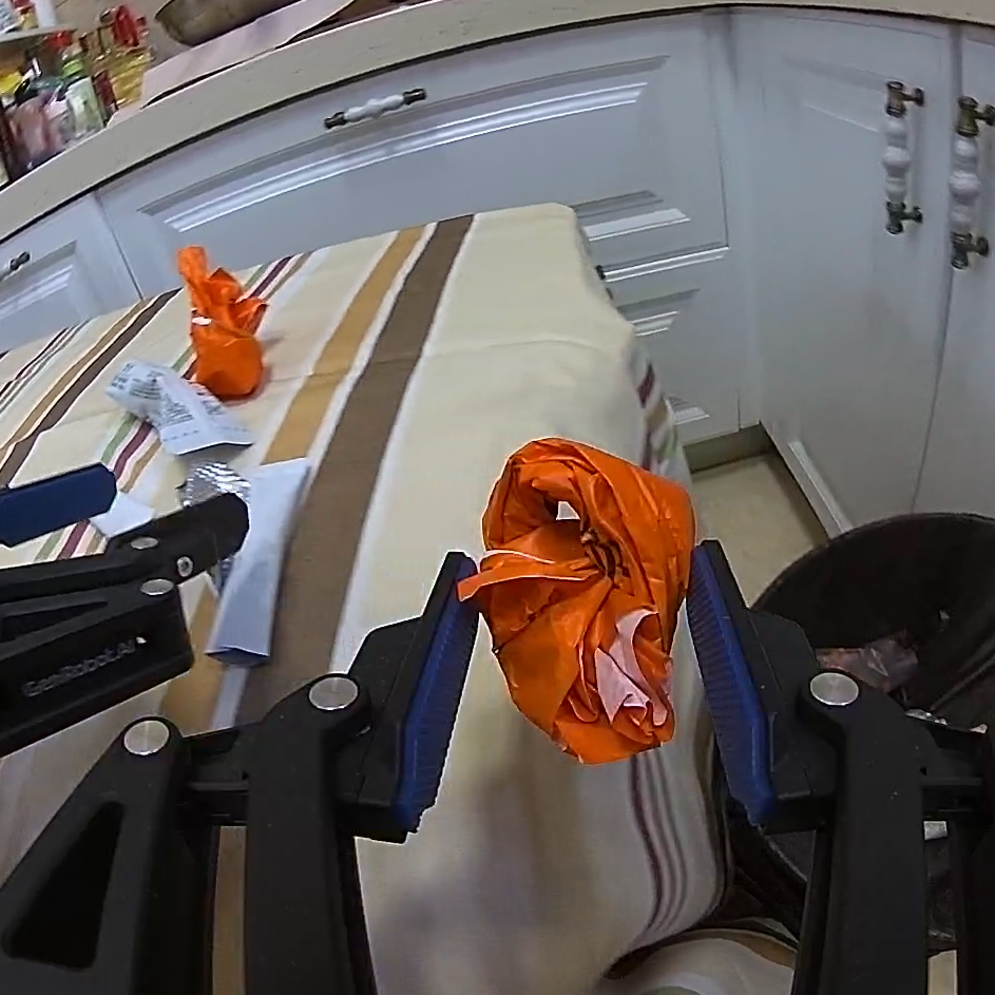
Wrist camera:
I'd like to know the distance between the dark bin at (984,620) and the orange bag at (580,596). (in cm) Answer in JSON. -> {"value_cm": 38.6}
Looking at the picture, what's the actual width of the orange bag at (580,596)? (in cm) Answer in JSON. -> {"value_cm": 3.7}
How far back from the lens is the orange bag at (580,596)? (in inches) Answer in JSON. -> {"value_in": 4.1}
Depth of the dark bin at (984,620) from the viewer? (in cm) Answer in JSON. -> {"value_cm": 35.7}
